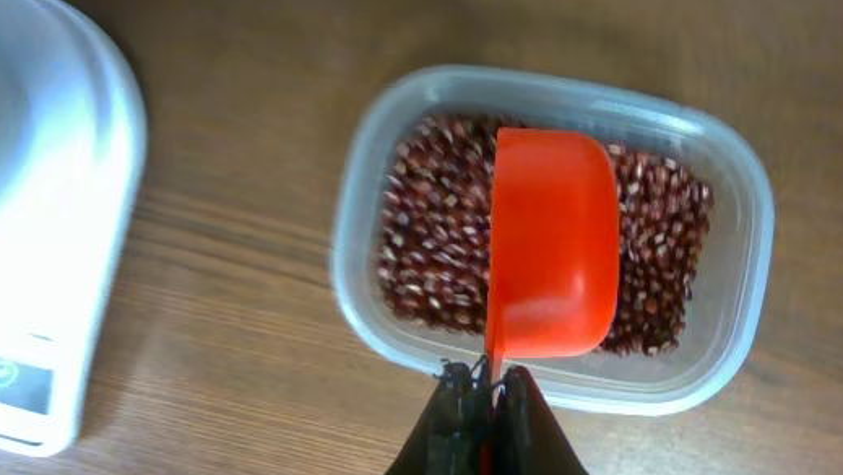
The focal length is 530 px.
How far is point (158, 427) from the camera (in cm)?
27.0
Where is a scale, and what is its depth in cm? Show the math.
Position in the image: (62, 106)
Edge pixels: (63, 4), (63, 448)
Size in the image = 448 - 4 = 444 px
Physical size ≈ 22.0 cm
Depth = focal length * physical size / size in the image = 530 * 22.0 / 444 = 26.3 cm
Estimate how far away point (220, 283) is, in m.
0.273
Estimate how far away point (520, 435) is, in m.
0.066
